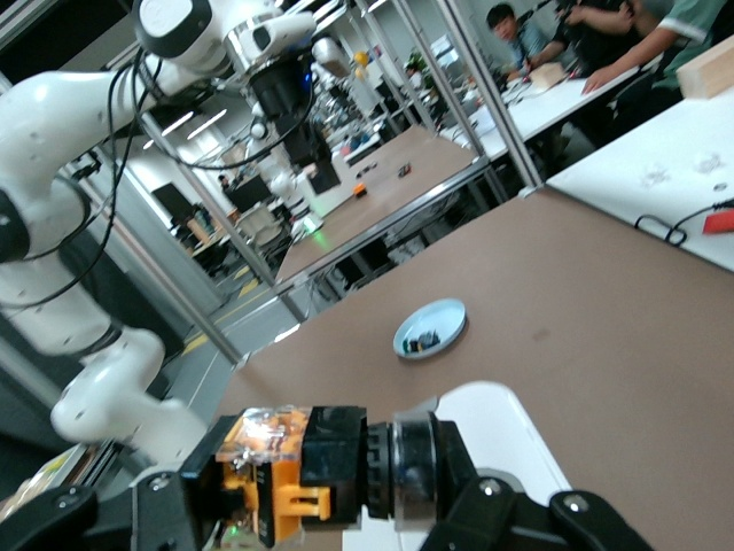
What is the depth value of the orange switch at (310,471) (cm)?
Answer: around 11.8 cm
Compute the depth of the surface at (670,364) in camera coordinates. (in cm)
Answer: around 61.2 cm
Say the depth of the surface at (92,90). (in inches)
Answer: around 23.8 in
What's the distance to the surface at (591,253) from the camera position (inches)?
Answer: around 36.8 in
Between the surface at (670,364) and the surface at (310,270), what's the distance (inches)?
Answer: around 66.6 in
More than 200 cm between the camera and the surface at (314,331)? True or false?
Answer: false
